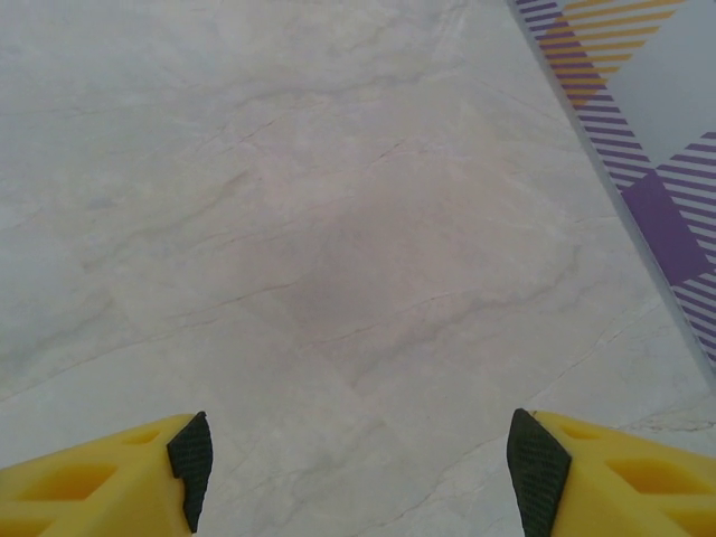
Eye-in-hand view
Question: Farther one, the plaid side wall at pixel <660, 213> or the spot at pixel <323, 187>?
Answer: the plaid side wall at pixel <660, 213>

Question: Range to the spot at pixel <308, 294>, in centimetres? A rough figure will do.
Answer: approx. 23 centimetres

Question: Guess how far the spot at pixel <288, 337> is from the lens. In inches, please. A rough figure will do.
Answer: approx. 8 inches

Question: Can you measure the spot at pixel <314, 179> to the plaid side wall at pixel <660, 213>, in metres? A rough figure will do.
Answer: approx. 0.28 metres

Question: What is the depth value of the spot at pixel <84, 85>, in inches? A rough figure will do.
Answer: approx. 10 inches

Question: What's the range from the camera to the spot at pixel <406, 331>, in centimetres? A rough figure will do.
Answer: approx. 23 centimetres

